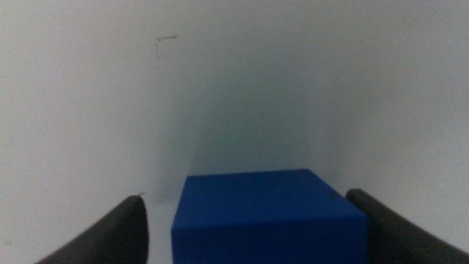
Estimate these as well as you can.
finger-to-blue cube near (x=267, y=215) gap = 2.1cm
